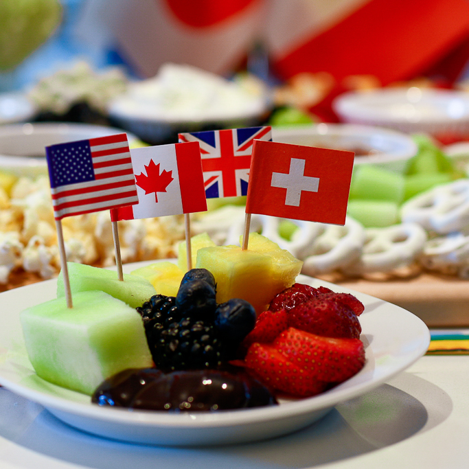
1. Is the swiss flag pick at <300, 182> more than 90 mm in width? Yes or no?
no
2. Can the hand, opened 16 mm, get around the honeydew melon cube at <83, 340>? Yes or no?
no
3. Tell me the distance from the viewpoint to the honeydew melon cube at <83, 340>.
297 mm
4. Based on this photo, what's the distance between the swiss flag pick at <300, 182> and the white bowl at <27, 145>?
251 mm
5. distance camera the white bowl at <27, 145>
559 mm
